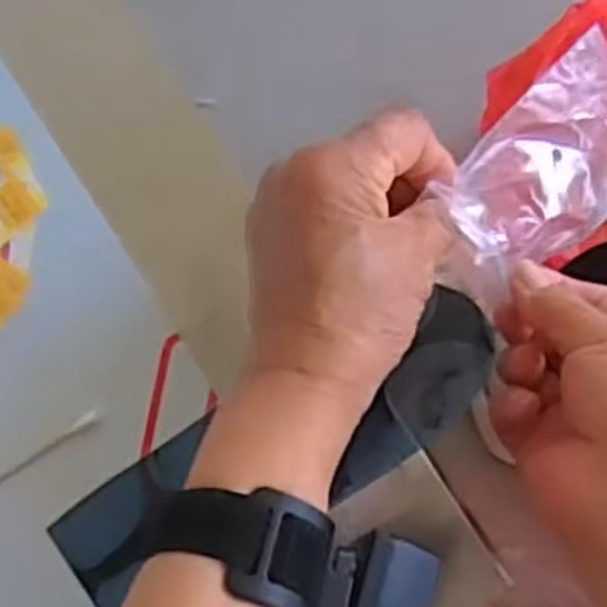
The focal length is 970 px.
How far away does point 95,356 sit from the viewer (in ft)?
1.348

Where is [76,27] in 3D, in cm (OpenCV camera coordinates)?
(-9.6, -11.6, 42.6)

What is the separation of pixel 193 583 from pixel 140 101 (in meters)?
0.227

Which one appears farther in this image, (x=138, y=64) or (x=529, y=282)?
(x=138, y=64)

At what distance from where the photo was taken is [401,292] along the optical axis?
12.92 inches

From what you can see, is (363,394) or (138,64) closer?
(363,394)

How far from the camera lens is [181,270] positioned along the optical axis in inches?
16.16

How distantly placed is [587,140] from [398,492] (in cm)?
15.8

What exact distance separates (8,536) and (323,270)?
0.186m

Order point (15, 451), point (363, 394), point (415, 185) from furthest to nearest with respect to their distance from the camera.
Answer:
point (15, 451) → point (415, 185) → point (363, 394)

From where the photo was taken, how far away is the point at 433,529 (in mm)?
373

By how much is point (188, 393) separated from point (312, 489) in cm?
11.3

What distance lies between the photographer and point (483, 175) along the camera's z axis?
1.237 ft

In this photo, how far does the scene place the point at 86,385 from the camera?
410mm

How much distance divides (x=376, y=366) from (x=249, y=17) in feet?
2.553

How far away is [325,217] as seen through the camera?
32.2 centimetres

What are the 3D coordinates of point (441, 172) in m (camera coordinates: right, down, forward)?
(0.051, -0.048, 0.362)

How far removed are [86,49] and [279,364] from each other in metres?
0.186

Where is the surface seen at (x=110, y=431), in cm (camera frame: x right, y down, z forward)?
(-8.0, 5.4, 40.4)

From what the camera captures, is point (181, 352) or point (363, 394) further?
point (181, 352)

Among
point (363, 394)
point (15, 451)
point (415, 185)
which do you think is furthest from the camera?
point (15, 451)

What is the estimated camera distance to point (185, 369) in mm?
402

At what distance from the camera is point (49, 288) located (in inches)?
16.51
